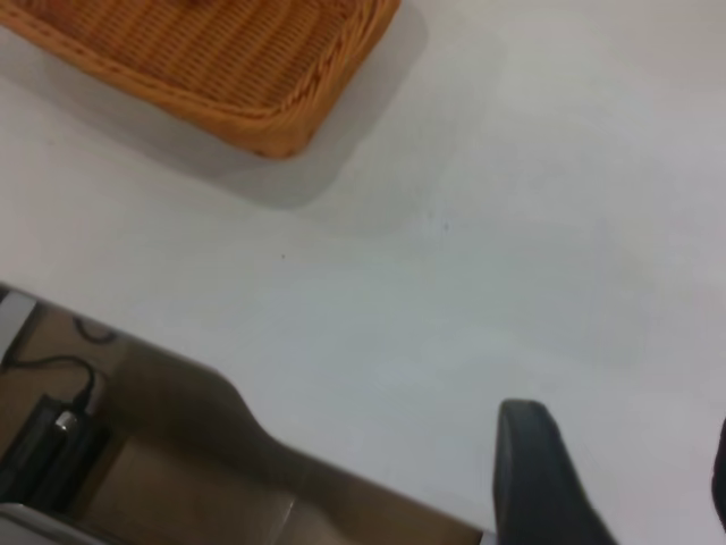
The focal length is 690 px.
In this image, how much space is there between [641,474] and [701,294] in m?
0.123

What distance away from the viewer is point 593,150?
1.580ft

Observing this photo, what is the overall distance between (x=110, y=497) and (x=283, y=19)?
39.47 inches

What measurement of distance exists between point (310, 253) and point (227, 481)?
89.3cm

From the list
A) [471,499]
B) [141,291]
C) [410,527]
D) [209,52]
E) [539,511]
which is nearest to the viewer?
[539,511]

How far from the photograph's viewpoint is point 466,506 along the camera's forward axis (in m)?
0.394

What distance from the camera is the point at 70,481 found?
1.208m

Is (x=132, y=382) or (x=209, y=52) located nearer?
(x=209, y=52)

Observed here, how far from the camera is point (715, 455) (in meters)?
0.404

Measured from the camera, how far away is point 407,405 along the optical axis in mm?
415

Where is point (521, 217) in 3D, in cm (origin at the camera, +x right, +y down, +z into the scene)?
(11.0, -4.1, 46.2)

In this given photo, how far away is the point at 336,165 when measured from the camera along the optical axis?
477mm

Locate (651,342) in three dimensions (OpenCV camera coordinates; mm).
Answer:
(182, 40, 430)

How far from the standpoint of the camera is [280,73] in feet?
1.595

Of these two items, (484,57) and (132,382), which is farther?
(132,382)

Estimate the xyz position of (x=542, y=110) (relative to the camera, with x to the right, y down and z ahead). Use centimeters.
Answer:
(13.2, -11.9, 49.4)

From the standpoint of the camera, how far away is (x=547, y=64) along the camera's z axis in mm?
509

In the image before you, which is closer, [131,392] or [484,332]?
[484,332]

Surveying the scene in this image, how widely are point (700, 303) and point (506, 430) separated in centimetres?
37.8

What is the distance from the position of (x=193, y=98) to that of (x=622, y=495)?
33.1cm

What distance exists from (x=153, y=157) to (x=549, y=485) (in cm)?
43.3

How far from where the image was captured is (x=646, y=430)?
0.410 metres

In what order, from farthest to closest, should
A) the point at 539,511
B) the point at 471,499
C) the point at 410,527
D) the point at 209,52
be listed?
1. the point at 410,527
2. the point at 209,52
3. the point at 471,499
4. the point at 539,511
